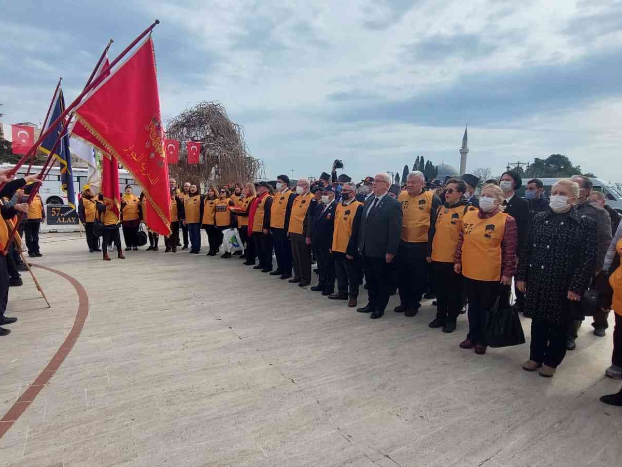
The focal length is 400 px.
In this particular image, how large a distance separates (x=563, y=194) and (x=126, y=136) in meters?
5.02

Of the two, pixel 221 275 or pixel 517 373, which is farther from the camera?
pixel 221 275

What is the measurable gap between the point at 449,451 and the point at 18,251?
19.7ft

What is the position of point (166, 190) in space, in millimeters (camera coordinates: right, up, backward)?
(-2135, 637, -5722)

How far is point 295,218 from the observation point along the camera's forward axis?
7.43 metres

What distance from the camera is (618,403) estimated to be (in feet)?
11.4

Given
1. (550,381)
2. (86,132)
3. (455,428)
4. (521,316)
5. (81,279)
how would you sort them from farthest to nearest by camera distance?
(81,279) → (521,316) → (86,132) → (550,381) → (455,428)

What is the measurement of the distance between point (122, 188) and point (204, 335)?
15702mm

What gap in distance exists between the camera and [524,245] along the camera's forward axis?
4.24m

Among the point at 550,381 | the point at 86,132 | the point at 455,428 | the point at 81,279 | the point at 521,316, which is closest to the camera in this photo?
the point at 455,428

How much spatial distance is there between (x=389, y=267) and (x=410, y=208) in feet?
2.93

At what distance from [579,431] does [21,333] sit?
5.68 metres

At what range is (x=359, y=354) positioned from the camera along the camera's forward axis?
4284 mm

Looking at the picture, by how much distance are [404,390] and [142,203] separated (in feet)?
31.1

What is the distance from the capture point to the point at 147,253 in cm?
1115

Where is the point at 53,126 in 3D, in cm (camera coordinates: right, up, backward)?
(-238, 99, -349)

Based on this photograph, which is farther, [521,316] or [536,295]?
[521,316]

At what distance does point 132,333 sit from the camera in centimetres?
465

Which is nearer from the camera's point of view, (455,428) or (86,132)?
(455,428)

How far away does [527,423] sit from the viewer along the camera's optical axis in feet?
10.3

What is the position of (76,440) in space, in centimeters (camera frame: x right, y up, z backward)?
(-159, -140, -258)

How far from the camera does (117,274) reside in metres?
8.13

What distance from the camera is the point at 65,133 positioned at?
448cm
